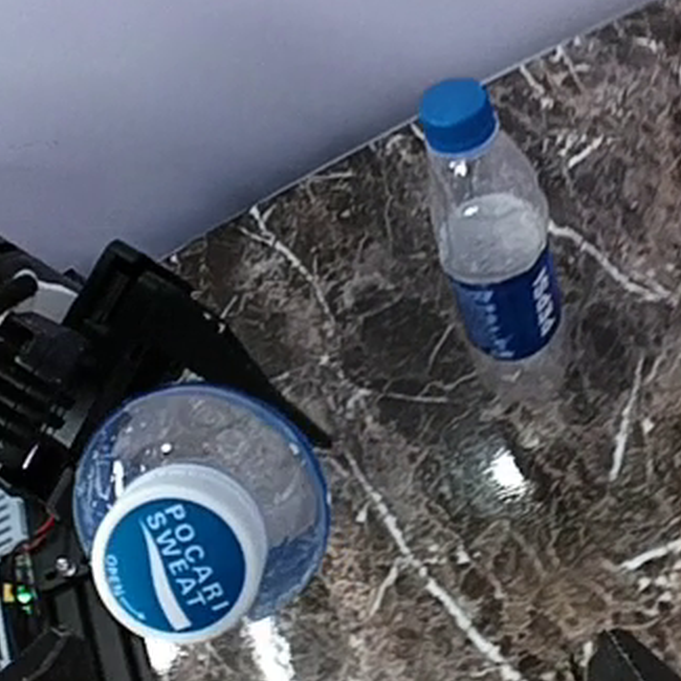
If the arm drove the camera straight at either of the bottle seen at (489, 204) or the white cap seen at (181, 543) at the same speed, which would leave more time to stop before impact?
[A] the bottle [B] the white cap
[A]
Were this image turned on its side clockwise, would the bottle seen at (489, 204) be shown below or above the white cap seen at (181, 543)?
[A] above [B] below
[B]
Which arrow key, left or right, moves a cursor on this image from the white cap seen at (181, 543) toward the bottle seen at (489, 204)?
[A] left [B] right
[B]
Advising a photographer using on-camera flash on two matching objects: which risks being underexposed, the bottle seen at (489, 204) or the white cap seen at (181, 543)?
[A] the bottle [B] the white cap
[A]
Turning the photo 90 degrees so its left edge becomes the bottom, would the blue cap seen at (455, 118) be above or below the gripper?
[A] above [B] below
[A]
